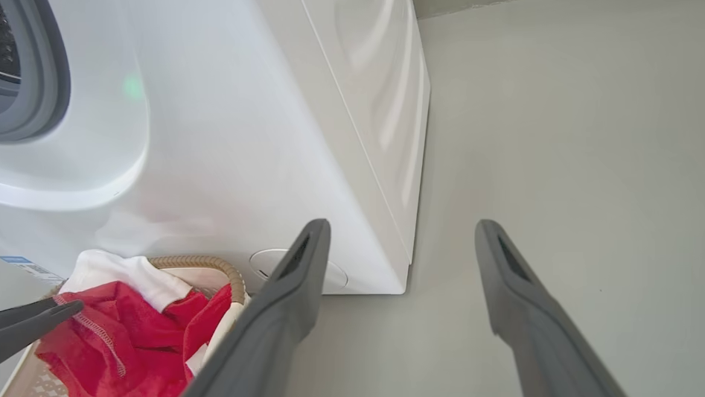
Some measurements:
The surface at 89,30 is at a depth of 9.6in.
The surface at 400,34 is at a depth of 19.2in.
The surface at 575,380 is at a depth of 2.3in.
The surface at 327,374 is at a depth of 16.4in.
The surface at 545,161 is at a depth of 19.9in.
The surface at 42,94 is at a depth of 11.7in.
